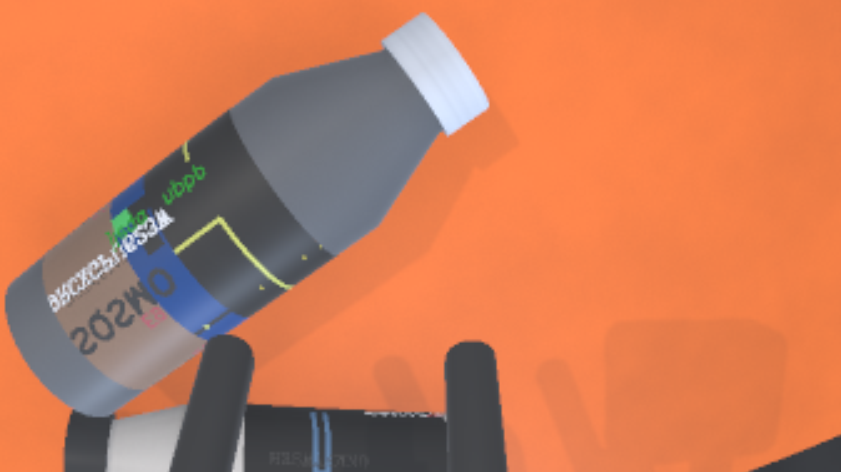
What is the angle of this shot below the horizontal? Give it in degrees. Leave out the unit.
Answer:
65
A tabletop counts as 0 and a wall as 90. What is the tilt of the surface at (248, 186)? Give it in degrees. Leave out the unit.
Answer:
26
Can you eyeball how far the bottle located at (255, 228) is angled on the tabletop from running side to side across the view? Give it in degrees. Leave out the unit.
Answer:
33
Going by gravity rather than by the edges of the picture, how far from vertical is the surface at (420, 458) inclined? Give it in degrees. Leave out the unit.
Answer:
36
